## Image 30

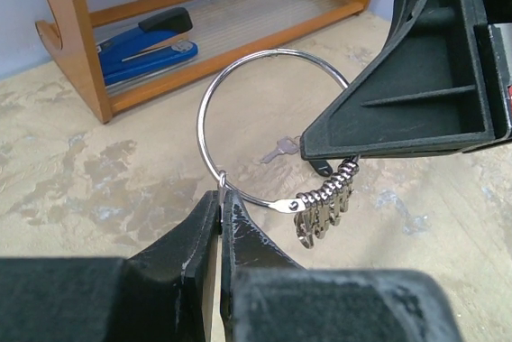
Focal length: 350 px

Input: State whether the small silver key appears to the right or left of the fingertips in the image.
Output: Right.
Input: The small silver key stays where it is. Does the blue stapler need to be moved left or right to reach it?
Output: Right.
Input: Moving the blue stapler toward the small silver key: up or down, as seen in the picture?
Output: Down.
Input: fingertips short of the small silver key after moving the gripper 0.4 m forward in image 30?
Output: No.
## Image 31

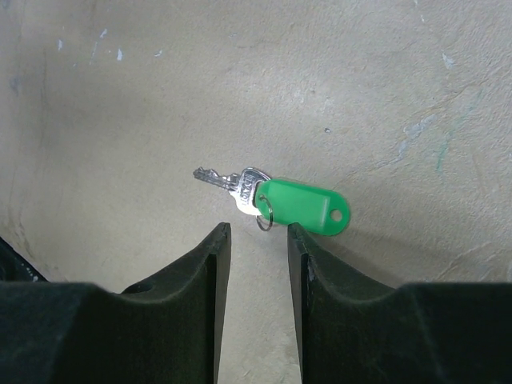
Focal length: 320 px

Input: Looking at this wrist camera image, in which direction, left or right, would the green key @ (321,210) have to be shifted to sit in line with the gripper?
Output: Left.
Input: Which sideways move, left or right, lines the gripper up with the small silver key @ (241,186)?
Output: Left.
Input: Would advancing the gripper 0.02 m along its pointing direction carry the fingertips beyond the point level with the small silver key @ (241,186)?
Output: No.
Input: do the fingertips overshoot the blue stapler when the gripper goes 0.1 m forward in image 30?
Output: No.
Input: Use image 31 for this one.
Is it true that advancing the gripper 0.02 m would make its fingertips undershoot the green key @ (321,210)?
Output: No.
